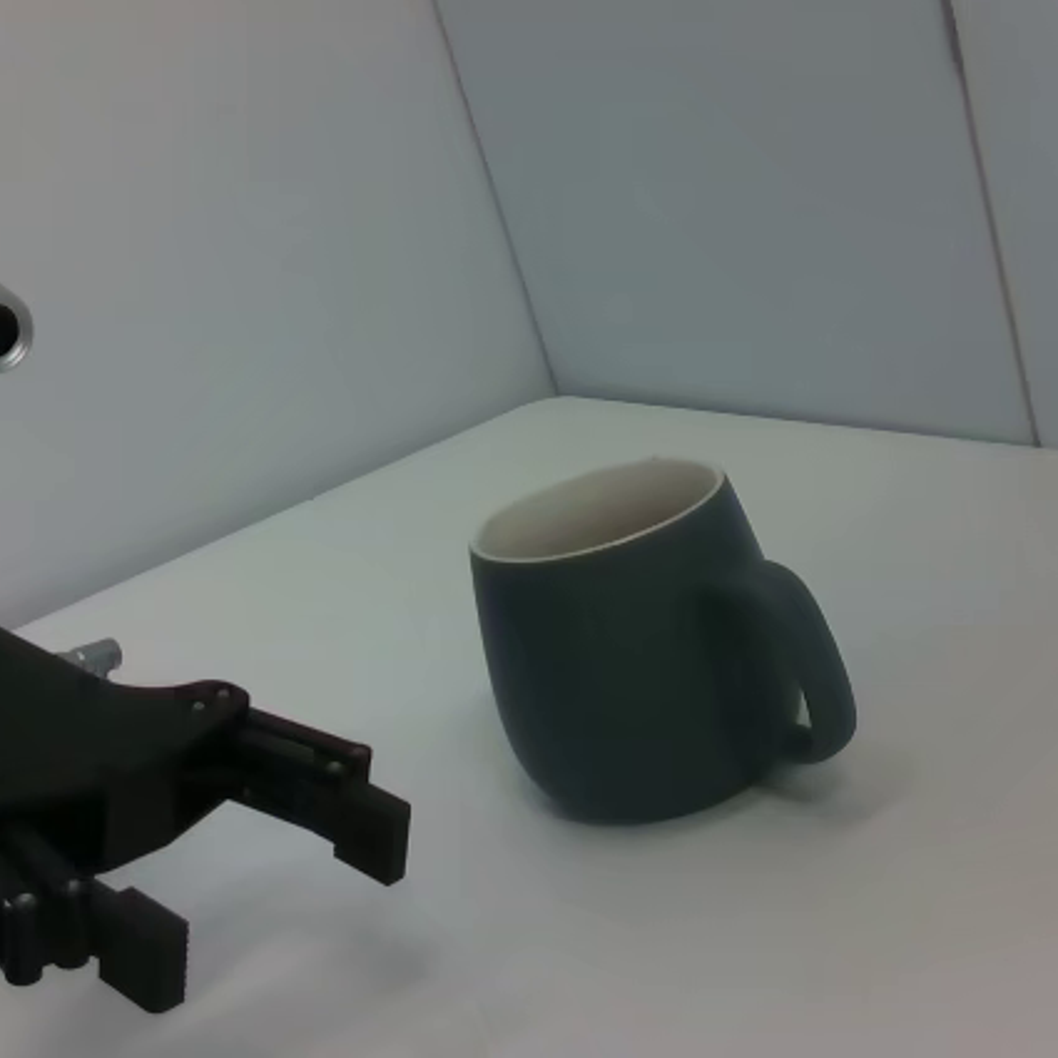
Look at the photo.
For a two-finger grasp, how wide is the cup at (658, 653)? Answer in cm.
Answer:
10.1 cm
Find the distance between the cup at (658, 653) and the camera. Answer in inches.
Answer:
16.9 in
